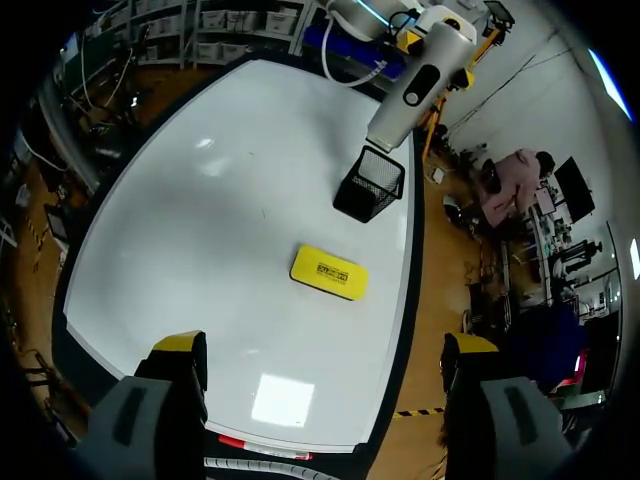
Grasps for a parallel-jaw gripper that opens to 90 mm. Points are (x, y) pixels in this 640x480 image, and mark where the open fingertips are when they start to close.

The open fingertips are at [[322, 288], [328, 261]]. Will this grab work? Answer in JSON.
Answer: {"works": false, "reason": "too_narrow"}

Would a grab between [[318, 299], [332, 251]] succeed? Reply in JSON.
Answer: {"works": true}

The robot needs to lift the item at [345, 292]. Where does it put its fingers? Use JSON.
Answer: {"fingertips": [[320, 299], [335, 254]]}

